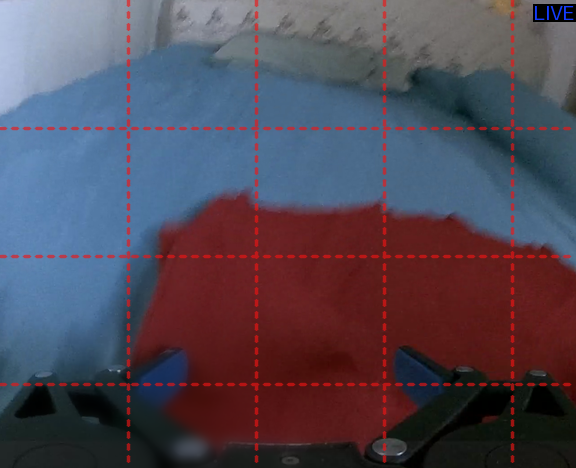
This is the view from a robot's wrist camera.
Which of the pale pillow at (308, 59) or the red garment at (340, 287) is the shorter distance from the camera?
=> The red garment is the nearer one.
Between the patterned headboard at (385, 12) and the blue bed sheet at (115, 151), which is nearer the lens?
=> The blue bed sheet, I think.
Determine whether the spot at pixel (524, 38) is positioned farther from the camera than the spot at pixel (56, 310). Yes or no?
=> Yes.
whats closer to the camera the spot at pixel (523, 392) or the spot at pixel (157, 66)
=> I'd say the spot at pixel (523, 392).
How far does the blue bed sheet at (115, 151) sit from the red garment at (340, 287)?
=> Approximately 30.0 cm.
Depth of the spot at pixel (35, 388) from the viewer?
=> Close to 6.8 cm.
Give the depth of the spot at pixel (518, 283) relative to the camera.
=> Maybe 26.3 cm.
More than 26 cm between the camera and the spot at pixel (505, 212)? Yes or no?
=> Yes.
